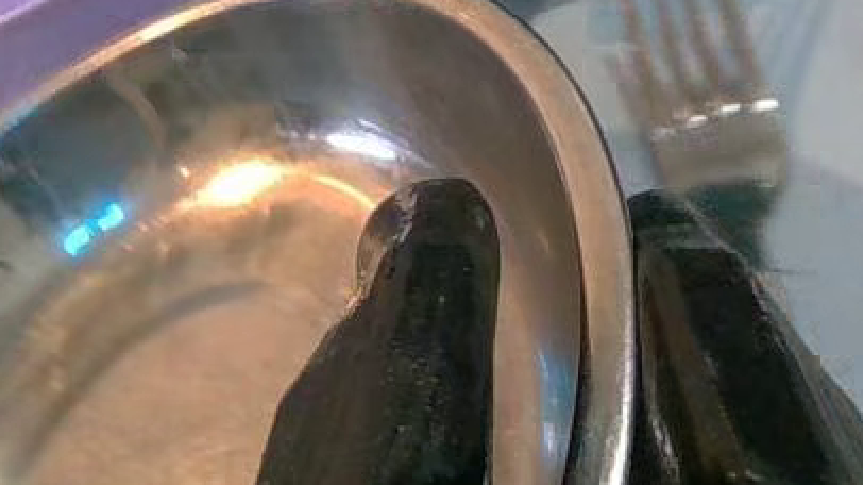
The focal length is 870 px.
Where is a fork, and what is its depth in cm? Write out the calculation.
Position in the image: (700, 98)
Endpoints: (632, 114), (759, 65)
Apparent size = √((759 - 632)² + (114 - 65)²) = 136 px
Actual size ≈ 2.5 cm
Distance = focal length × actual size / apparent size = 870 × 2.5 / 136 = 16.0 cm
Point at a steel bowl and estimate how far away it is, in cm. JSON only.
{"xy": [52, 345], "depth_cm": 17.8}
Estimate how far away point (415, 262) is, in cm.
7.9
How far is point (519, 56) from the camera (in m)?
0.116
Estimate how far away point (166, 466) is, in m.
0.151
